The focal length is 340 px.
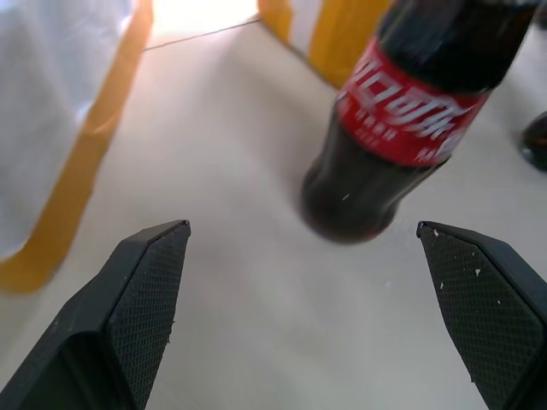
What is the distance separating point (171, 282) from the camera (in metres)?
0.086

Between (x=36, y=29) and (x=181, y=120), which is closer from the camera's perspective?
(x=36, y=29)

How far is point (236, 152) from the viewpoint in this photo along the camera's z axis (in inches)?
8.39

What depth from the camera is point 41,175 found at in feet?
0.463

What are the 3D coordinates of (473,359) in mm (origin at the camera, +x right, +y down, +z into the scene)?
(45, 34, 75)

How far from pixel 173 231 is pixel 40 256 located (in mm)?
99

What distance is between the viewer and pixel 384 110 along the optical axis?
0.403 feet

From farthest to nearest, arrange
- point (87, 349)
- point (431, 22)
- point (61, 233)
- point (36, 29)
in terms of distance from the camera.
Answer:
point (61, 233), point (36, 29), point (431, 22), point (87, 349)

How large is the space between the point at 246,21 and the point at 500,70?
0.237 metres

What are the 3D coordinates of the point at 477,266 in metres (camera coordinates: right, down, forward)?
(0.045, 0.013, 0.074)

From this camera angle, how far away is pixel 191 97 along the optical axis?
0.232 meters

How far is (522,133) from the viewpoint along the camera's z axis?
26.8 centimetres

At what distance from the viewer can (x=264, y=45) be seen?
278 mm

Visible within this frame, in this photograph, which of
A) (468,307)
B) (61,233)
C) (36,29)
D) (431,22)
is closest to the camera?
(468,307)

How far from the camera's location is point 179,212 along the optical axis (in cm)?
18.5

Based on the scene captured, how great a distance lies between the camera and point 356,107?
0.432 ft

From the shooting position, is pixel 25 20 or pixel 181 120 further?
pixel 181 120

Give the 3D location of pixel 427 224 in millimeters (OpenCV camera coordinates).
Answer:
(45, 5, 98)

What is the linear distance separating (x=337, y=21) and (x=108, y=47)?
0.150 meters

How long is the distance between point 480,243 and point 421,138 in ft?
0.194

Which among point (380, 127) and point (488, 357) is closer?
point (488, 357)

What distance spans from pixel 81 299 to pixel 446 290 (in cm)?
8.5

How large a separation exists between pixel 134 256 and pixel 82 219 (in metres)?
0.127
